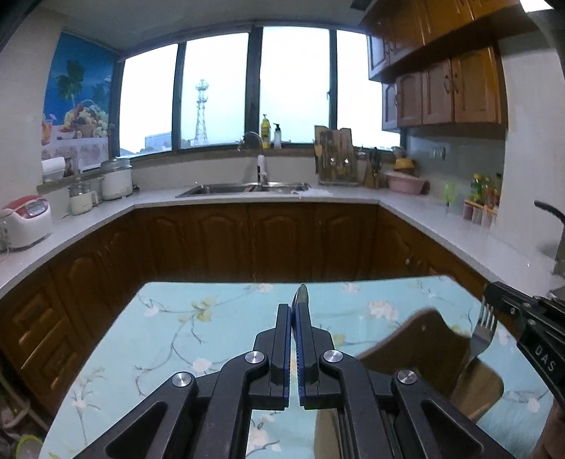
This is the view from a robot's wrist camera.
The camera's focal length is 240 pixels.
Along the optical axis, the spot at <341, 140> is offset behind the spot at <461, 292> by 109 cm.
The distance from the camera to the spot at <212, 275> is 133 cm.
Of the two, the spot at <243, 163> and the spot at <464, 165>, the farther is the spot at <243, 163>.
